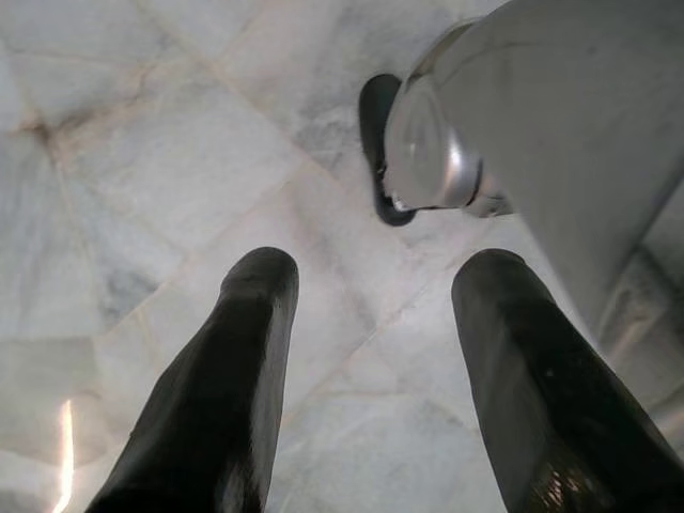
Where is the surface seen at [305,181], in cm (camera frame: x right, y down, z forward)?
(-5.4, -10.6, 58.5)

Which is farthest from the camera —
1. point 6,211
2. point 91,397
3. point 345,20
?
point 91,397

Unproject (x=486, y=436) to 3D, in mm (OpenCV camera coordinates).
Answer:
(28, 35, 85)

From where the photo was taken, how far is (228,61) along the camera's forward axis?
21.22 inches

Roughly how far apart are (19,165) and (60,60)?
0.509 feet

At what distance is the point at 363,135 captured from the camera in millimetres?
553

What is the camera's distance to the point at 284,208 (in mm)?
597

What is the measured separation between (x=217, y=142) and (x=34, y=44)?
0.25 meters

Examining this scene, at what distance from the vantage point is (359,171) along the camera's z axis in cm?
57.9

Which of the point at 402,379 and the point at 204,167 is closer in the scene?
the point at 204,167

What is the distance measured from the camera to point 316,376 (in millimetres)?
679

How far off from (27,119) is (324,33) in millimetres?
408

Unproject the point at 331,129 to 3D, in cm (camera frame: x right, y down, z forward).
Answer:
(-1.7, -17.0, 56.3)

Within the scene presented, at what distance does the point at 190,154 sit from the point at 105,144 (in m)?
0.12

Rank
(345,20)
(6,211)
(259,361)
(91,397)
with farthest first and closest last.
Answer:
1. (91,397)
2. (6,211)
3. (345,20)
4. (259,361)

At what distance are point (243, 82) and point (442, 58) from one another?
405 millimetres

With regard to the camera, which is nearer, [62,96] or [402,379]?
[62,96]

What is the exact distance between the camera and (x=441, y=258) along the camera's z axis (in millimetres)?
616

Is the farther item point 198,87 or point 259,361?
point 198,87

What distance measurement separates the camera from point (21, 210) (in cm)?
60.1

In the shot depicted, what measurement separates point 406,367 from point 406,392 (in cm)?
4.7

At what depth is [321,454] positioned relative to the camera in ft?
2.39

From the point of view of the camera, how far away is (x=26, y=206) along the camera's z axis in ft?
1.97
